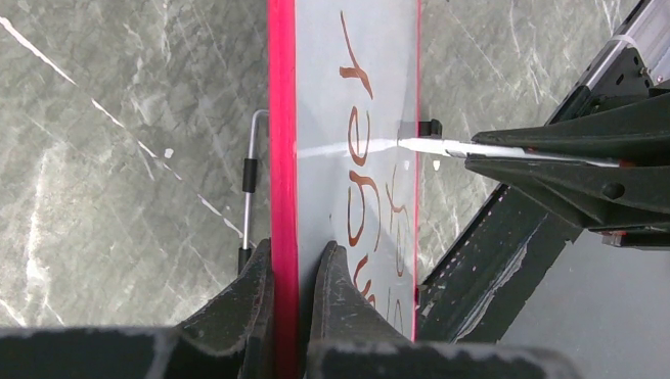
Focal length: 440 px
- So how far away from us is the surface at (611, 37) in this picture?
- 522 mm, roughly.
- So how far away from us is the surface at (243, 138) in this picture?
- 347 mm, roughly.
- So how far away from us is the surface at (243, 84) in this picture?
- 343 mm, roughly.
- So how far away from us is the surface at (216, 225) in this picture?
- 343 mm, roughly.
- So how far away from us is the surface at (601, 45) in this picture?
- 517 mm, roughly.
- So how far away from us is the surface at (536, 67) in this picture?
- 475 mm, roughly.
